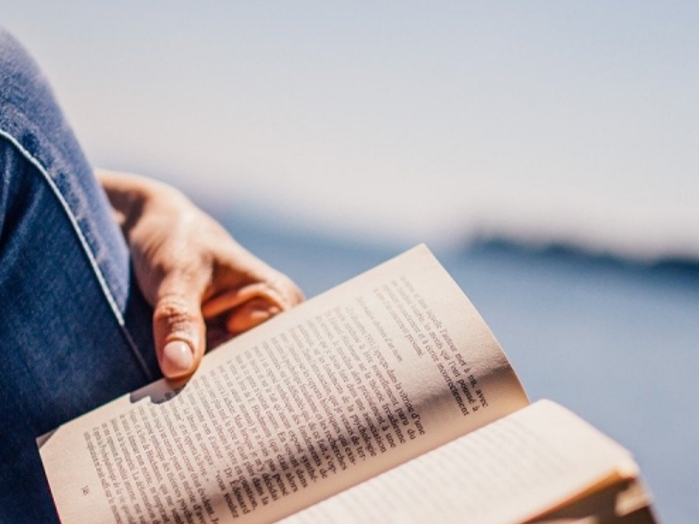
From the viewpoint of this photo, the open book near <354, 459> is 448 millimeters away.
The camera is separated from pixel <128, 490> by 448 millimeters.
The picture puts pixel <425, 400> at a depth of 452 millimeters.
